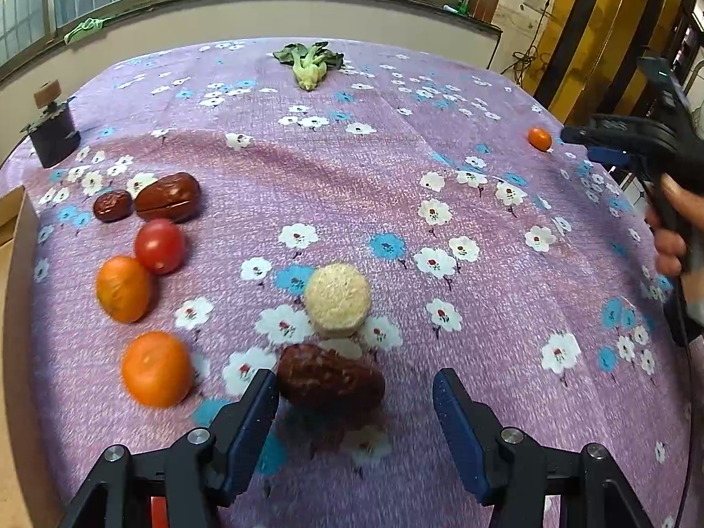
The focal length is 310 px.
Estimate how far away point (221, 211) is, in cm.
17.7
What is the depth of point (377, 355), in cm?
14.5
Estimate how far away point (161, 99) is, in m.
0.267
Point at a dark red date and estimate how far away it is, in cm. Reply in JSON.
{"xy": [330, 377], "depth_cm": 11.5}
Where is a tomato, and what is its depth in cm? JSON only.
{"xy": [160, 244], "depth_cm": 13.5}
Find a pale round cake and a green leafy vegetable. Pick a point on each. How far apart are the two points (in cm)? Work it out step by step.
Pale round cake: at (338, 296), depth ≈ 13.5 cm
Green leafy vegetable: at (310, 64), depth ≈ 29.7 cm
Difference across the image ≈ 28.0 cm
Depth difference = 29.7 − 13.5 = 16.2 cm
Straight-line distance = √(difference across the image² + depth difference²) = √(28.0² + 16.2²) = 32.3 cm
